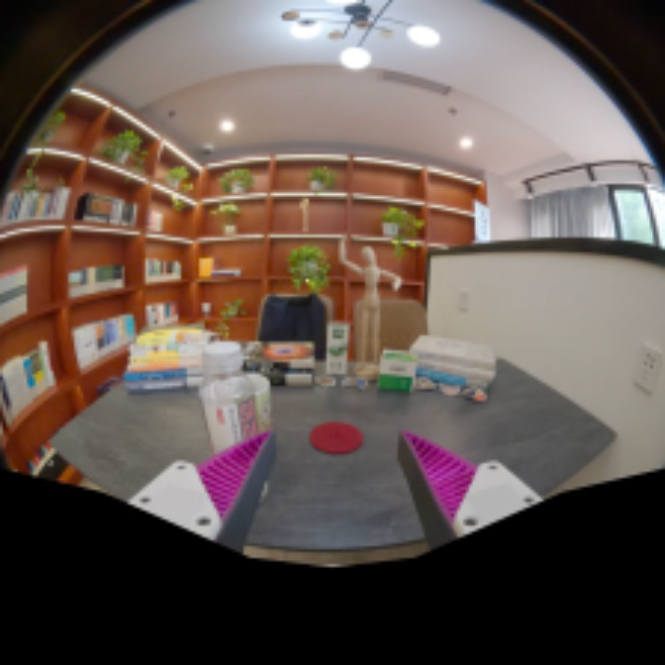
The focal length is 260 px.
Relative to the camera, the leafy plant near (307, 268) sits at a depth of 2.43 m.
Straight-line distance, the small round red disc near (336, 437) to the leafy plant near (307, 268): 2.18 m.
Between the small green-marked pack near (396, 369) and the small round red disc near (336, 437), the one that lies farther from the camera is the small green-marked pack.
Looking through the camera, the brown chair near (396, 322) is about 1.26 m away.
